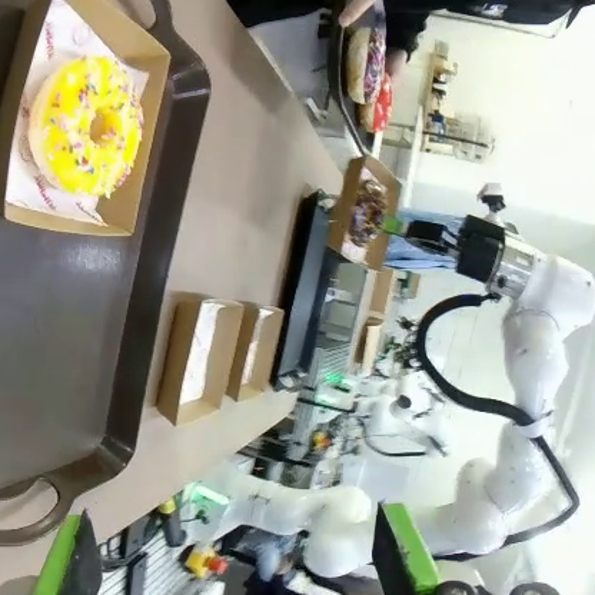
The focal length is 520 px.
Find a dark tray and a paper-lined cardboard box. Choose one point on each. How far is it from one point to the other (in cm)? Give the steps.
Dark tray: pixel (15, 329), depth ~ 32.7 cm
Paper-lined cardboard box: pixel (189, 339), depth ~ 53.6 cm
Gap in the image plane ~ 9.6 cm
Depth gap = 53.6 - 32.7 = 20.9 cm
Straight-line distance = sqrt(gap in the image plane**2 + depth gap**2) = sqrt(9.6**2 + 20.9**2) = 23.0 cm
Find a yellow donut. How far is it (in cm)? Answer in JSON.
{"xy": [87, 96], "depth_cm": 27.3}
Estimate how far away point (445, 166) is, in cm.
399.2
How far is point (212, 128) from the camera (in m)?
0.52
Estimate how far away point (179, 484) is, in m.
0.68
